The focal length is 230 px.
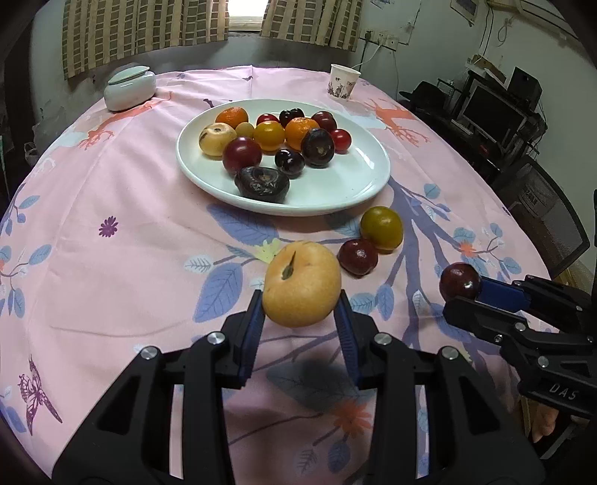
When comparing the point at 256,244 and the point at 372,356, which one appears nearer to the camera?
the point at 372,356

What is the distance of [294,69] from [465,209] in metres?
0.647

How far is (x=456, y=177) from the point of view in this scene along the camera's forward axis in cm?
32.4

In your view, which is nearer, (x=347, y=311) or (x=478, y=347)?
(x=347, y=311)

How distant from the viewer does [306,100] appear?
0.432m

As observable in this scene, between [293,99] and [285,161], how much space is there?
297 millimetres

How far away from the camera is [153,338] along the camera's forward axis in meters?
0.122

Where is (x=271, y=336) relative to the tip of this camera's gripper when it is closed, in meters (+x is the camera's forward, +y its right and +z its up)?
(0.011, -0.017, -0.031)

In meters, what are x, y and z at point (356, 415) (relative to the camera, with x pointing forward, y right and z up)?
(0.110, 0.037, -0.114)

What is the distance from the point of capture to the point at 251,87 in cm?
44.5

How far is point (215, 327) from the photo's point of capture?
5.47 inches

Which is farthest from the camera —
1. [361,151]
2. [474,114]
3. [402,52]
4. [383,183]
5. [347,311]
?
[474,114]

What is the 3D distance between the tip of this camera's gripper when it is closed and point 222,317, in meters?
0.057

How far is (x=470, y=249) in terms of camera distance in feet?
0.733

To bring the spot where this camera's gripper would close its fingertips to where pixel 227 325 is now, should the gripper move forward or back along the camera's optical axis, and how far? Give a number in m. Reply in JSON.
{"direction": "back", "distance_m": 0.041}

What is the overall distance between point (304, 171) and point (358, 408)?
0.234 m

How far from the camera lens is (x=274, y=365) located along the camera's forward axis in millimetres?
129

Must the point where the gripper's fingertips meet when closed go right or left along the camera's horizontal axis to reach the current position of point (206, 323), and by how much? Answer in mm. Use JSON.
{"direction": "left", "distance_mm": 62}

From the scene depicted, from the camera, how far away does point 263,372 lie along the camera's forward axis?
0.411 feet

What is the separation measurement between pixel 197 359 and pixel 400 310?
159 mm

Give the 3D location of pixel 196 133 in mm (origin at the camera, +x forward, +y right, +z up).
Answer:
(247, -128, 129)

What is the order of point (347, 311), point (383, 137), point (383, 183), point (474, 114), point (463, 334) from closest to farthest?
point (347, 311) < point (463, 334) < point (383, 183) < point (383, 137) < point (474, 114)

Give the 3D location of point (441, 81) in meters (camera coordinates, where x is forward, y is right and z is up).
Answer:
(1.000, 0.920, 0.996)

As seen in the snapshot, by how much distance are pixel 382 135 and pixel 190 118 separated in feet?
1.108

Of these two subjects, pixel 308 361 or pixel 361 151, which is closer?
pixel 308 361

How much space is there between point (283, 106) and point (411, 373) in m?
0.374

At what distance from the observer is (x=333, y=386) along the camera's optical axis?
0.124 meters
